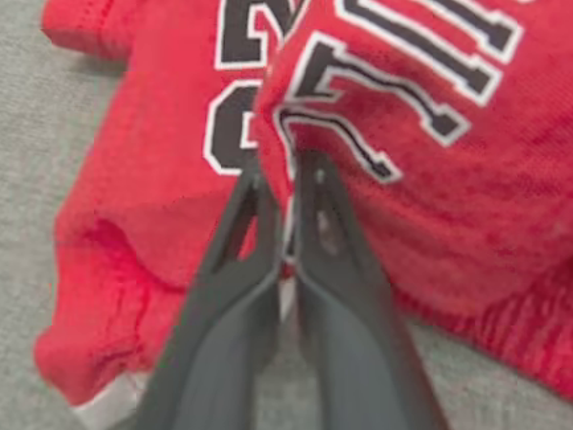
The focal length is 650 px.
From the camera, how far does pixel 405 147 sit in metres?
0.096

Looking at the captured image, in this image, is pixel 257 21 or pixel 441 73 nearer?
pixel 441 73

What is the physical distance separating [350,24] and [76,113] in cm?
10.8

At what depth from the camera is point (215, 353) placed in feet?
0.232

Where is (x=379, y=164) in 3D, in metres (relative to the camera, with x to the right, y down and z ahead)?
(0.014, -0.008, 0.099)

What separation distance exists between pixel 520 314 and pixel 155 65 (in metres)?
0.082

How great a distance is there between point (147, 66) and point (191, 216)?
0.033m

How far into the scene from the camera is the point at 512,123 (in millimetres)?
91

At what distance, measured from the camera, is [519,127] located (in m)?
0.092

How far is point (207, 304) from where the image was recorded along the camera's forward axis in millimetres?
75

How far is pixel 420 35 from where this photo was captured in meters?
0.086

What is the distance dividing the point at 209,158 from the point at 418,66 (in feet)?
0.138

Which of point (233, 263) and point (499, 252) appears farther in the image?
point (499, 252)

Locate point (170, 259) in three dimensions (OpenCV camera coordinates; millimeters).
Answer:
(-21, 8, 120)

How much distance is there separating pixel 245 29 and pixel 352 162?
0.032 metres

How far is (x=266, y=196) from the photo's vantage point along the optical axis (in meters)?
0.093

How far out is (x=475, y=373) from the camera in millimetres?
126

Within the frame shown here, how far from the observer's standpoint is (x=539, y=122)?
0.301 ft

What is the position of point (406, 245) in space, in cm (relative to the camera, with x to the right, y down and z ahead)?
(1.9, 0.5, 10.7)

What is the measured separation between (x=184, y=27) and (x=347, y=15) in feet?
0.145
